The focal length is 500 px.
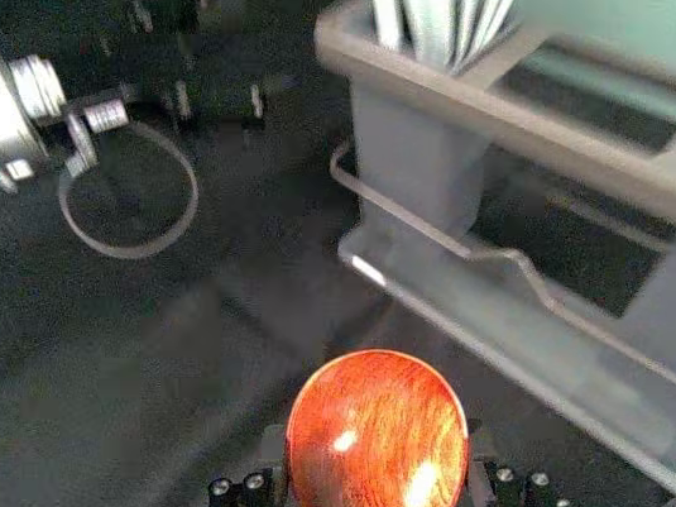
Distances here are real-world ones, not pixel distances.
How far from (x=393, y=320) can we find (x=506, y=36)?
0.574 feet

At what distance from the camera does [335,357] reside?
0.987 ft

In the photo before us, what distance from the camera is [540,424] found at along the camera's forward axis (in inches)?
10.43

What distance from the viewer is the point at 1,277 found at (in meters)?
0.356

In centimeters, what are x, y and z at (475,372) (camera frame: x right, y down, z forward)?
(8.0, 6.9, 28.6)

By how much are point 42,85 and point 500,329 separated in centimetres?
29.7

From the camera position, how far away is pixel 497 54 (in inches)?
7.61

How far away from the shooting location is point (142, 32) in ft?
0.991

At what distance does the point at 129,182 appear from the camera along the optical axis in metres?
0.406

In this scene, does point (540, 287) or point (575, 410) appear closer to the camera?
point (540, 287)

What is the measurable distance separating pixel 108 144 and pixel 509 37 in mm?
361

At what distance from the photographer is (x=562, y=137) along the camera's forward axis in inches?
6.35

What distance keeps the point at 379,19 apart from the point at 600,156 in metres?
0.118

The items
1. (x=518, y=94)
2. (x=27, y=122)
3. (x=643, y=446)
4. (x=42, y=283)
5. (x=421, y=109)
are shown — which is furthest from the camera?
(x=42, y=283)

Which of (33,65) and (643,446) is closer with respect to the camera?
(643,446)

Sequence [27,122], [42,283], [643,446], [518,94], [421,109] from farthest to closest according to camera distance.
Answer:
[42,283]
[27,122]
[643,446]
[421,109]
[518,94]

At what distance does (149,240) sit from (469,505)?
273 millimetres

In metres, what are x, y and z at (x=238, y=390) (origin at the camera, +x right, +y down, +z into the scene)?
(-0.059, 0.081, 0.293)

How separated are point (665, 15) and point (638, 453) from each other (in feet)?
1.980

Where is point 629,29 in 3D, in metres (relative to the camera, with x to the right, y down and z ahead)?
(0.386, -0.296, 0.652)

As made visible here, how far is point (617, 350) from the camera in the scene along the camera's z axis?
20.7cm

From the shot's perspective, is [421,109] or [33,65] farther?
[33,65]

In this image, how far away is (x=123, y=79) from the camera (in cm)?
29.1
